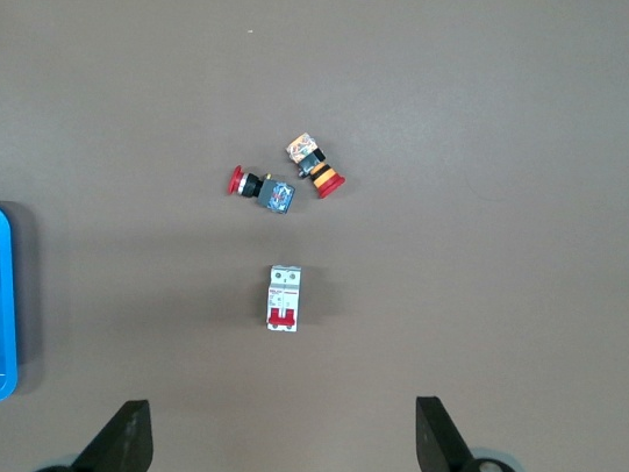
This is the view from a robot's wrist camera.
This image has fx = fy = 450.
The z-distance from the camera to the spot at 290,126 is 56.3 centimetres.
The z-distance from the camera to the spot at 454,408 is 61.5 centimetres.
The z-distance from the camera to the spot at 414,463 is 62.5 centimetres.
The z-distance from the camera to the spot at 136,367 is 60.5 centimetres.
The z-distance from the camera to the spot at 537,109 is 56.2 centimetres.
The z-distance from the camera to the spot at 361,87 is 55.7 centimetres.
